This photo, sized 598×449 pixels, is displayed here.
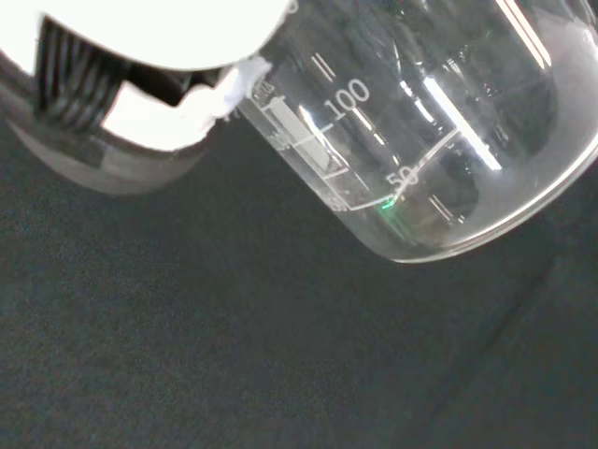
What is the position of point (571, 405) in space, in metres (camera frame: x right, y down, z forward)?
(0.160, 0.107, 0.342)

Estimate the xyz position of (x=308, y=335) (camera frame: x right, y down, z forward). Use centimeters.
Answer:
(0.3, 5.4, 28.0)

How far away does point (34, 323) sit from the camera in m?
0.237

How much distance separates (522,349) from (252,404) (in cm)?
15.8

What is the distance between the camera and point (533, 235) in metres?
0.321

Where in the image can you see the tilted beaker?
(420, 140)

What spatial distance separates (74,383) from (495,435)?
22.6cm

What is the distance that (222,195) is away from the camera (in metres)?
0.259

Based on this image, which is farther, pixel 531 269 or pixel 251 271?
pixel 531 269

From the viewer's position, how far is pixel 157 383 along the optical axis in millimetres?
257

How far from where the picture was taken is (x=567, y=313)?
1.100 feet

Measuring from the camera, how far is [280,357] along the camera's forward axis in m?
0.276

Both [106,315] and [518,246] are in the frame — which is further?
[518,246]

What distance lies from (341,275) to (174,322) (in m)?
0.083

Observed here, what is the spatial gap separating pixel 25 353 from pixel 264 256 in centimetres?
10.8

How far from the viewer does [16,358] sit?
0.236m

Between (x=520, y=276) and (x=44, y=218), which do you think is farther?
(x=520, y=276)

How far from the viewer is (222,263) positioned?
10.31 inches
